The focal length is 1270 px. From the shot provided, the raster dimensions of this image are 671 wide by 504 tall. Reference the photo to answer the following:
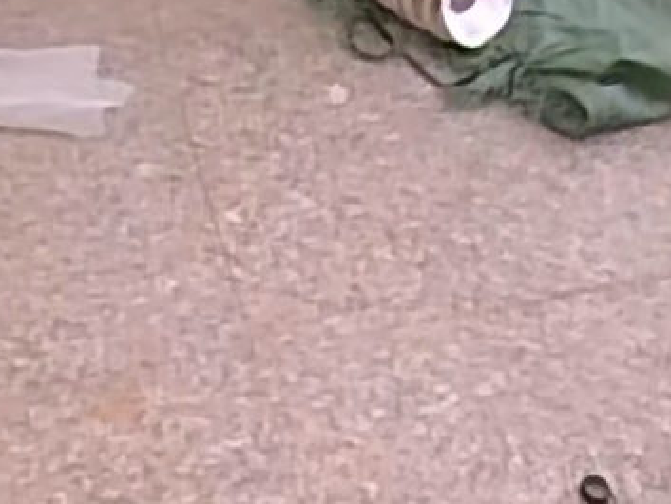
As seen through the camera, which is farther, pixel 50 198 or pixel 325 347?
pixel 50 198

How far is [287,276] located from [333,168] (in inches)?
7.25

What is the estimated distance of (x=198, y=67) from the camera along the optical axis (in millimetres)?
1524

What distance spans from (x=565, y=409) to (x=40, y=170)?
619 mm

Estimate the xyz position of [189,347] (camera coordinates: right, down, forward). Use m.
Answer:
(-0.137, 0.089, 1.188)

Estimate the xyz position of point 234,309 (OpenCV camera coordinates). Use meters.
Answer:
(-0.097, 0.055, 1.225)

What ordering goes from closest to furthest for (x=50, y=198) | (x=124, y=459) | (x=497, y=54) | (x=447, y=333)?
(x=124, y=459), (x=447, y=333), (x=50, y=198), (x=497, y=54)

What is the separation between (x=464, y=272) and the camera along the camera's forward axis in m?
1.272

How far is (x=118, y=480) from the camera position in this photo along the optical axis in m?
1.074

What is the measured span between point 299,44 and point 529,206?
387 mm

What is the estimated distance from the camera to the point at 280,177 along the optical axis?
137.2 centimetres

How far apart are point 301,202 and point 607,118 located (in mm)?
369

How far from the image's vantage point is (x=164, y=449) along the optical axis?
1.098 metres

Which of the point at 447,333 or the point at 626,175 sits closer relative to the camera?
the point at 447,333

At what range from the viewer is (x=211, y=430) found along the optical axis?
1113mm

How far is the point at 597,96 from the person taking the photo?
1438 millimetres

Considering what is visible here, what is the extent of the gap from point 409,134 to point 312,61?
0.175 meters

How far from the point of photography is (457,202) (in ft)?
4.429

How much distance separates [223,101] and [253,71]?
0.071 m

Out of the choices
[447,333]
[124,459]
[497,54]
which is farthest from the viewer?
[497,54]

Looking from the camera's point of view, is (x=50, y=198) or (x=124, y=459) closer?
(x=124, y=459)

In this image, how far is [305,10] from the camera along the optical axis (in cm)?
161.3

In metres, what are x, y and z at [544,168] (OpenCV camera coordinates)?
(0.230, -0.092, 1.393)
